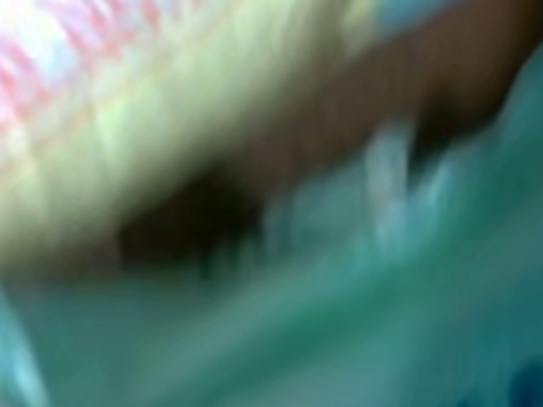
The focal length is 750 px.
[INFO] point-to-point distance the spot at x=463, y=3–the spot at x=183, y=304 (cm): 5
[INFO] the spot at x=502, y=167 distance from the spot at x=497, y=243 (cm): 1
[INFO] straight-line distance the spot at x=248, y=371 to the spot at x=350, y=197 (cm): 2
